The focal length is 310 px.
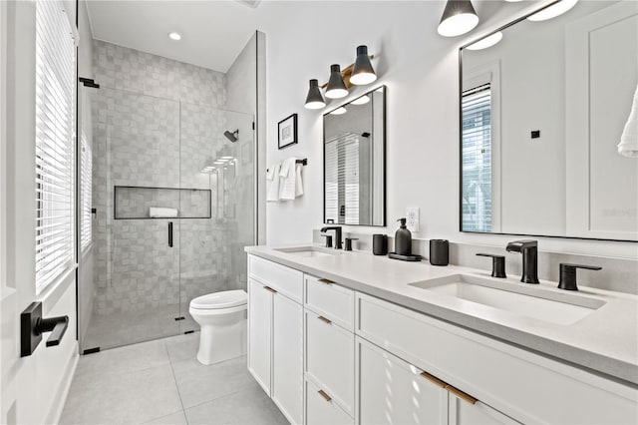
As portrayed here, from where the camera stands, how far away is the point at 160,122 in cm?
294

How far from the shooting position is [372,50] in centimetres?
181

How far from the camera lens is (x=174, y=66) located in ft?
12.2

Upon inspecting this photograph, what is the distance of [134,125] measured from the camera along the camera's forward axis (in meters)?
2.82

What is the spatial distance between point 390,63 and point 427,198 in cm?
79

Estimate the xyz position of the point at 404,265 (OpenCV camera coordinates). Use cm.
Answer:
(38, 24, 136)

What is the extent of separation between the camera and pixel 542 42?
1077 millimetres

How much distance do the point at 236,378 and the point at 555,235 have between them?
79.6 inches

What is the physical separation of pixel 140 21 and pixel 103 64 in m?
0.74

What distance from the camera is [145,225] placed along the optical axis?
289cm

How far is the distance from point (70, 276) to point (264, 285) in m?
1.18

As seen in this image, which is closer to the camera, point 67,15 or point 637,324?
point 637,324

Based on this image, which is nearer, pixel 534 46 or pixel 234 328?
pixel 534 46

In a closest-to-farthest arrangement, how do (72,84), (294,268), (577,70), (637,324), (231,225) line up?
(637,324) < (577,70) < (294,268) < (72,84) < (231,225)

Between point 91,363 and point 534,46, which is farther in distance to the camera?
point 91,363

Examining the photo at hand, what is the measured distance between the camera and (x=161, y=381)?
6.77 ft

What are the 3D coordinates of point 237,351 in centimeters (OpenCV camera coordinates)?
(-64, 110, 243)

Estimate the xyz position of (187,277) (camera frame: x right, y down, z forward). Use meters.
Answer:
(-1.32, 0.66, 3.08)

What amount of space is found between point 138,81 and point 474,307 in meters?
4.08

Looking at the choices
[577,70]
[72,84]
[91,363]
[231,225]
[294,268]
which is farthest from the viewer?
[231,225]

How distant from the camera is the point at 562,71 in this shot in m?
1.02

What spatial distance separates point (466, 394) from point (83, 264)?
2.77 metres

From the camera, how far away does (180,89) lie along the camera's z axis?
12.4 feet
